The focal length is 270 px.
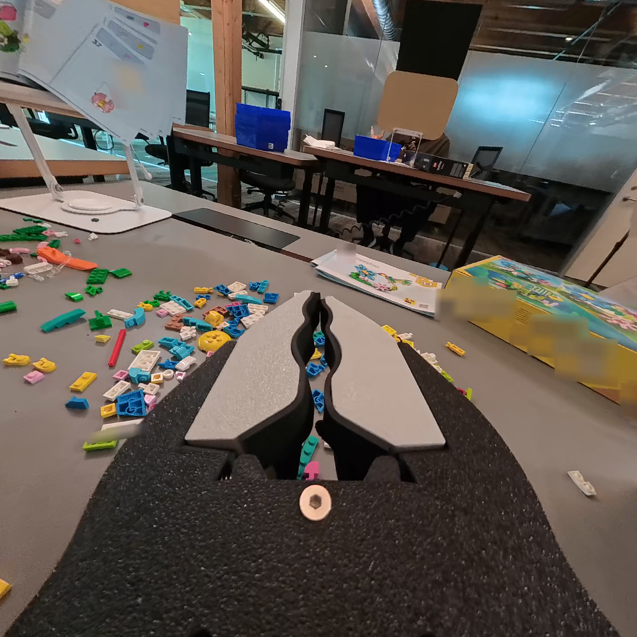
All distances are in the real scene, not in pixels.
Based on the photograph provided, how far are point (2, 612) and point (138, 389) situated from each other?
0.120 meters

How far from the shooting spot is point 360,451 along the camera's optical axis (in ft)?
0.225

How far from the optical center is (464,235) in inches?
143.22

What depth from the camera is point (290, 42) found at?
10.075ft

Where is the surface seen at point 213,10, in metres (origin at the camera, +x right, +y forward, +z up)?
(-0.829, 2.110, 2.435)

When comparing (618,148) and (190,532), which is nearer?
(190,532)

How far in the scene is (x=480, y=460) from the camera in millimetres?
60

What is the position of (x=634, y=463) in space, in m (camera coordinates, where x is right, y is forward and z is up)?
(0.276, 0.233, -0.127)

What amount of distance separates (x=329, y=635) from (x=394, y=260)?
1.865ft

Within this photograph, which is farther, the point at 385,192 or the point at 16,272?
the point at 385,192

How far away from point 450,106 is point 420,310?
1.401 m

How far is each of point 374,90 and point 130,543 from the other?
13.544 ft

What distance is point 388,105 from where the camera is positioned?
133.5cm

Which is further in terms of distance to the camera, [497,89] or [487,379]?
[497,89]

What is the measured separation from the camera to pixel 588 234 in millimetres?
2960

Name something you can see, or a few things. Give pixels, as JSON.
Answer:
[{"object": "yellow box", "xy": [551, 310]}, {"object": "grey table", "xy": [517, 448]}]

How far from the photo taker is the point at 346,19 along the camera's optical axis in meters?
2.940

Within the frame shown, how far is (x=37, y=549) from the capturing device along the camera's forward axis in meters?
0.129
